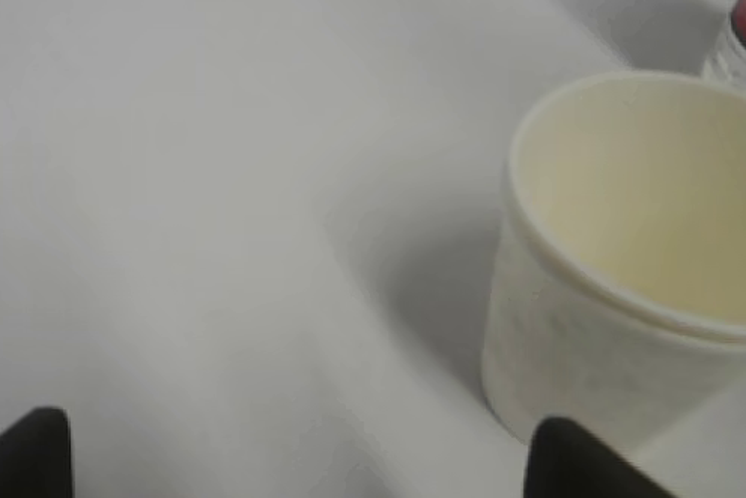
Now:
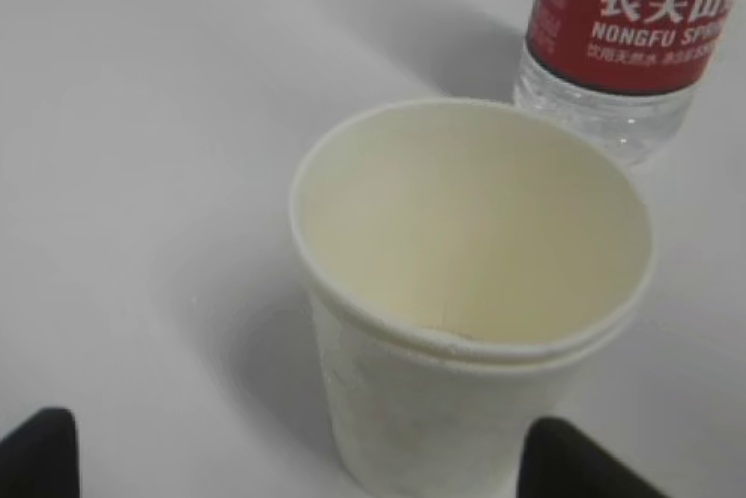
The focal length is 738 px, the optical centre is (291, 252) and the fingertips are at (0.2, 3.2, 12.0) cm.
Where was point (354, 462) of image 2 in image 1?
[497, 395]
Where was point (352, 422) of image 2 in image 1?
[513, 361]
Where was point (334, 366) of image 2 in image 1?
[518, 312]
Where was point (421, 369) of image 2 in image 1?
[624, 331]
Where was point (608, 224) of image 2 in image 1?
out of view
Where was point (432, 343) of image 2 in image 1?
[646, 311]
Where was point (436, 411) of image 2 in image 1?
[616, 367]
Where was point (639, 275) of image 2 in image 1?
out of view
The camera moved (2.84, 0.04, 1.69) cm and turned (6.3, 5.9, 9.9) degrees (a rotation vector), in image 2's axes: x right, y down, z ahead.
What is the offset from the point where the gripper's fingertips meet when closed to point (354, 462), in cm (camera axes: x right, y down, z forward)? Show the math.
In image 1: (497, 395)
Lens distortion: small
With the camera's turn undone = (497, 395) rotated by (-6.3, -5.9, -9.9) degrees = (450, 445)
Shift in x = 450 − 354 = 96 px
Pixels from centre = 450 − 291 = 159 px
Depth = (focal length × move right − pixels from centre × move ahead) ÷ shift = (738 × 2.84 − 159 × 1.69) ÷ 96 = (2095.92 − 268.71) ÷ 96 = 1827.21 ÷ 96 = 19.0 cm
Right of the camera = (x − centre x) × depth ÷ focal length = (354 − 291) × 19.0 ÷ 738 = 1.6 cm
Down from the camera = (y − centre y) × depth ÷ focal length = (462 − 252) × 19.0 ÷ 738 = 5.4 cm
Offset = (right, down, depth) − fingertips = (1.6, 5.4, 19.0) − (0.2, 3.2, 12.0) = (1.4, 2.2, 7.0) cm
Would closing now pinch that exact spot? no
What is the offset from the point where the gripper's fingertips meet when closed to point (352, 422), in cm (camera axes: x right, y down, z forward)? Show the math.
In image 1: (513, 361)
Lens distortion: small
With the camera's turn undone = (513, 361) rotated by (-6.3, -5.9, -9.9) degrees = (458, 408)
Shift in x = 458 − 352 = 106 px
Pixels from centre = 458 − 291 = 167 px
Depth = (focal length × move right − pixels from centre × move ahead) ÷ shift = (738 × 2.84 − 167 × 1.69) ÷ 106 = (2095.92 − 282.23) ÷ 106 = 1813.69 ÷ 106 = 17.1 cm
Right of the camera = (x − centre x) × depth ÷ focal length = (352 − 291) × 17.1 ÷ 738 = 1.4 cm
Down from the camera = (y − centre y) × depth ÷ focal length = (422 − 252) × 17.1 ÷ 738 = 3.9 cm
Offset = (right, down, depth) − fingertips = (1.4, 3.9, 17.1) − (0.2, 3.2, 12.0) = (1.2, 0.7, 5.1) cm
Would closing now pinch that exact spot? no
